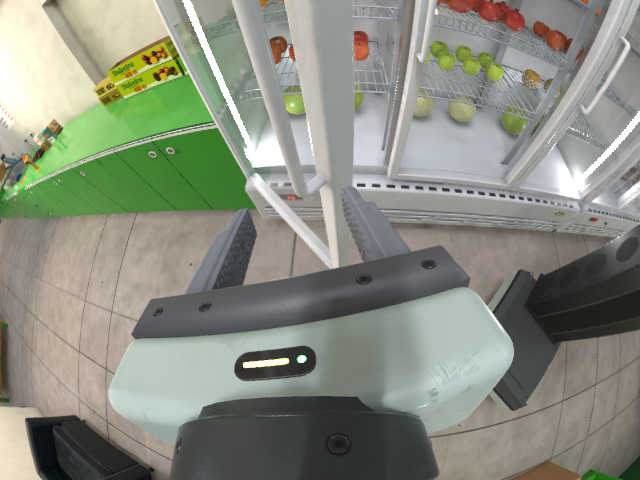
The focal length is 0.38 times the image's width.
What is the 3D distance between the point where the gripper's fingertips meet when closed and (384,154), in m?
0.813

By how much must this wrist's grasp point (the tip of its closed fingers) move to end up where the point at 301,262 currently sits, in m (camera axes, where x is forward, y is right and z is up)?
(1.122, -0.081, -0.142)

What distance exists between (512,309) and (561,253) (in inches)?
35.91

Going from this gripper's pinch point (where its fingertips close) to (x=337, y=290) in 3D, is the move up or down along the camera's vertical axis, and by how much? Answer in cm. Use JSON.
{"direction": "down", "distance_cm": 3.5}

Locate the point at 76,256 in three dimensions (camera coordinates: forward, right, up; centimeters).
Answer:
(152.0, -233.3, -15.8)

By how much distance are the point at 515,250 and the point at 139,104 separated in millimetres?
2421

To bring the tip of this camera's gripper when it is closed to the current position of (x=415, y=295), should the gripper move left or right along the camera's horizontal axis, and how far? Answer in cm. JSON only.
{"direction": "right", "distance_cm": 4.3}

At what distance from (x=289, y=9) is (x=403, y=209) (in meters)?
1.026

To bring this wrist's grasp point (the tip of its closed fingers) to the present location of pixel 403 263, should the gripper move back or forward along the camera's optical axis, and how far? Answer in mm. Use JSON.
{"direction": "back", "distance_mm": 111}

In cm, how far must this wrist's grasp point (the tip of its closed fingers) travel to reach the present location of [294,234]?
119.4

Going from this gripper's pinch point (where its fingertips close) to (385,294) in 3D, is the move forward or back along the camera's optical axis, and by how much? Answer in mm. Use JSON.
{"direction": "back", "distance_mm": 121}

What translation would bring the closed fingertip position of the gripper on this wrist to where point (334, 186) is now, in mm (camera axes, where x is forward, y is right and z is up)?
(130, 36, 48)

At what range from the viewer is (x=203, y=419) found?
3.3 cm

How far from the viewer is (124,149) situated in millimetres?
872

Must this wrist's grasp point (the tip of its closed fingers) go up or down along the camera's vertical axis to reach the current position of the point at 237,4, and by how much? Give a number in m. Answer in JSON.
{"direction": "up", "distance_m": 0.117}

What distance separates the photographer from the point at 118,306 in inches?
51.19

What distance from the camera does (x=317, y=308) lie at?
6.3cm

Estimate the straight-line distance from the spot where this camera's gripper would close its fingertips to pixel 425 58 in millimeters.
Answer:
513

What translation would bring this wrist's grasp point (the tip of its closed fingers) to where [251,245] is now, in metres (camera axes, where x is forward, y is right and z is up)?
(-0.015, -0.031, -0.025)

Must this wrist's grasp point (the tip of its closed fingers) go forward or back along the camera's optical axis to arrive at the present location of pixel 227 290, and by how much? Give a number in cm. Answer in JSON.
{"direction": "back", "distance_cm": 10.7}
